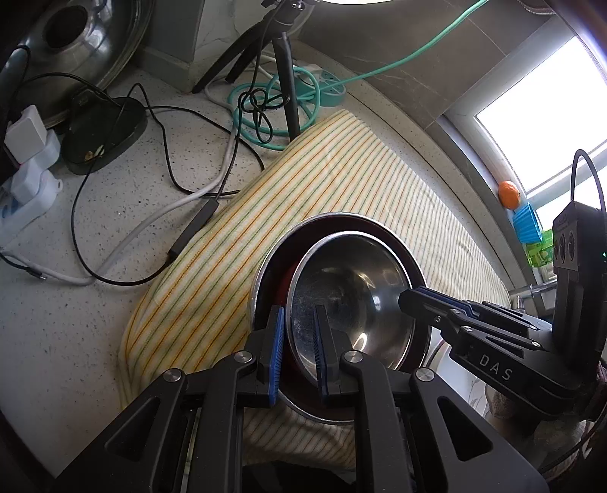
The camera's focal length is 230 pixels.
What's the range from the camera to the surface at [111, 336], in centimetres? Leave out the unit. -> 15.1
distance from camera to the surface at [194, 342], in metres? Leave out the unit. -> 0.159
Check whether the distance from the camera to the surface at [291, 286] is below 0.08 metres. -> No.
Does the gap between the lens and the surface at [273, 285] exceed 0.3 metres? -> No.
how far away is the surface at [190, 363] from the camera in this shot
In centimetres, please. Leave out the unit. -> 15.2
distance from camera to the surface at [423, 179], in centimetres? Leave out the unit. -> 41.0
